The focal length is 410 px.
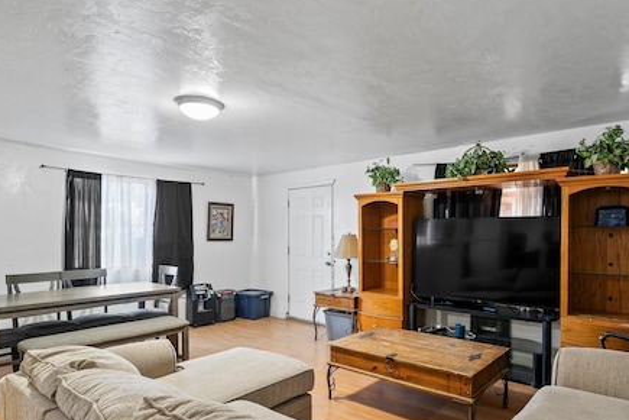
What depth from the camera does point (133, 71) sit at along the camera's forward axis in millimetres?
2611

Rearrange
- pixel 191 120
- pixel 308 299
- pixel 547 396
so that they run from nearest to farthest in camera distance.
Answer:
pixel 547 396 < pixel 191 120 < pixel 308 299

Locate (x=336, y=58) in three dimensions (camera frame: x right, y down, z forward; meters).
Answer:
(0.13, -0.83, 2.30)

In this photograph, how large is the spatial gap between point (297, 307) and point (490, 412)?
3691 mm

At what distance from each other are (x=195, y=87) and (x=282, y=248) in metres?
3.93

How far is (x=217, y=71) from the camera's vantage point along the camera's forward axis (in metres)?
2.55

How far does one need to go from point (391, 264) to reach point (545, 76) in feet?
9.66

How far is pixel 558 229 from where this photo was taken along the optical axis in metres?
3.37

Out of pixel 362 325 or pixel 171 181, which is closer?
pixel 362 325

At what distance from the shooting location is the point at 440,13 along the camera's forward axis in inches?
70.2

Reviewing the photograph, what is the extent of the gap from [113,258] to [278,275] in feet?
7.38

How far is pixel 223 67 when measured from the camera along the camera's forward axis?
2.48m

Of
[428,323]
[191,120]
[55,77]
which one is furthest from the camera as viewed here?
[428,323]

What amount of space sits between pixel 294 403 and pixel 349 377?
1363 millimetres

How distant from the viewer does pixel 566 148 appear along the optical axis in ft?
11.7

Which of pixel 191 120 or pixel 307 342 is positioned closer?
pixel 191 120

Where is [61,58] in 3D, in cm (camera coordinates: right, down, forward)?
(-136, -82, 247)

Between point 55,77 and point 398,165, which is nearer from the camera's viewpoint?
point 55,77

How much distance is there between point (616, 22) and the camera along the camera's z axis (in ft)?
5.74

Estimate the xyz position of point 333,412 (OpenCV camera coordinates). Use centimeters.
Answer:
(15, 148, 295)

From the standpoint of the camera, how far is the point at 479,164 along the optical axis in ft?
12.3

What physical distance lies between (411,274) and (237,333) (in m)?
2.51

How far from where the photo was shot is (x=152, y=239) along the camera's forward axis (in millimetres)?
5909
